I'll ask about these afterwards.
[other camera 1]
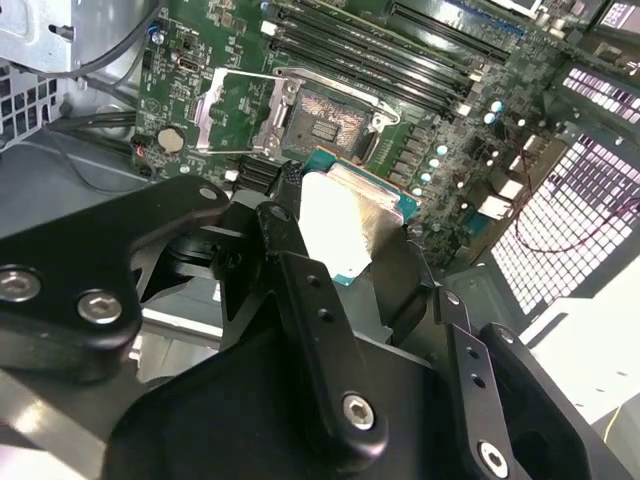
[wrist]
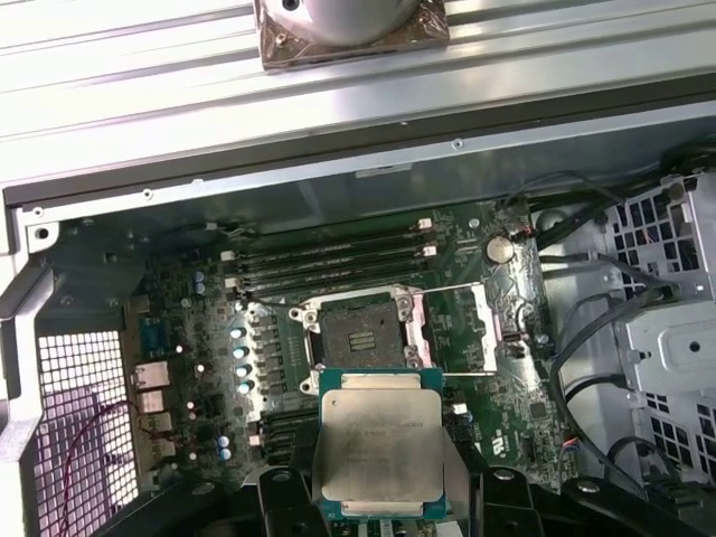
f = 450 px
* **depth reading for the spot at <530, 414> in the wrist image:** 13 in
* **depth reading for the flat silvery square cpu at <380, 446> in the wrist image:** 6 in
